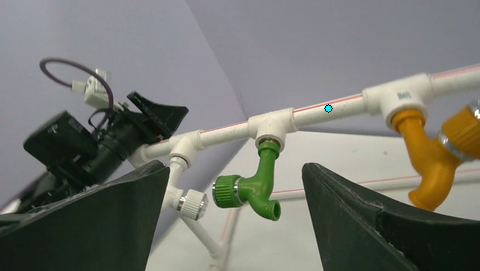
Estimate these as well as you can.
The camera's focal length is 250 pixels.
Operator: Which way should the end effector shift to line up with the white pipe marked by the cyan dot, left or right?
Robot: right
